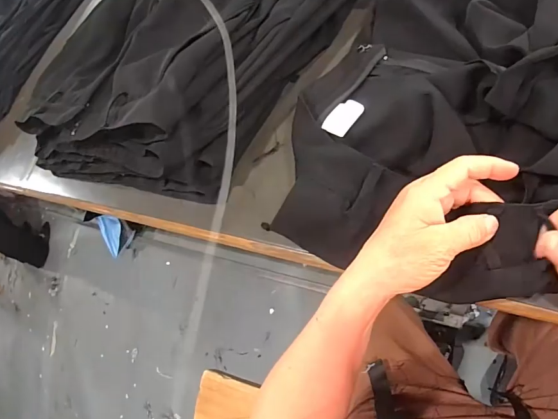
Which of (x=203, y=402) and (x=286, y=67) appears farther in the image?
(x=203, y=402)

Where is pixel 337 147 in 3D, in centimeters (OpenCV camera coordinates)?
(4.6, -5.1, 32.0)

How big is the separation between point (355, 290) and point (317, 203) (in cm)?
8.9

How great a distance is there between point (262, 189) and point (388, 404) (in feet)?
0.969

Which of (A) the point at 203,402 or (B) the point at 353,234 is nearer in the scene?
(B) the point at 353,234

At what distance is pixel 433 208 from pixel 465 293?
7.4 centimetres

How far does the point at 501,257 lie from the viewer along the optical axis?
9.54 inches

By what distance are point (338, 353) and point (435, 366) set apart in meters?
0.297

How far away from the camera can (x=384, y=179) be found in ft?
1.028

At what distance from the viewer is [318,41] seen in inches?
16.76

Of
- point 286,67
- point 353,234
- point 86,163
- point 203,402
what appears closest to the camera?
point 353,234

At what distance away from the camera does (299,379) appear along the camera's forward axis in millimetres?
274

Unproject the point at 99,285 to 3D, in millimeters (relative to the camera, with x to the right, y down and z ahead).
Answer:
(-811, 287, 1589)

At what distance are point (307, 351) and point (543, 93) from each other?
0.927 feet

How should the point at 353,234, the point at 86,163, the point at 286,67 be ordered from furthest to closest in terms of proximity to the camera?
the point at 86,163 → the point at 286,67 → the point at 353,234

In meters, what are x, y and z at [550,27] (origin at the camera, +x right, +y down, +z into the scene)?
(0.225, -0.181, 0.269)

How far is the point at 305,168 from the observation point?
1.078 ft

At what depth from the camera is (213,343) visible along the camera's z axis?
4.153ft

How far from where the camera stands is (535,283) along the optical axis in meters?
0.234

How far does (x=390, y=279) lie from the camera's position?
0.249m

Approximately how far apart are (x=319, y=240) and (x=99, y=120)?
0.865 ft

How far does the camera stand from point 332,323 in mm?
268
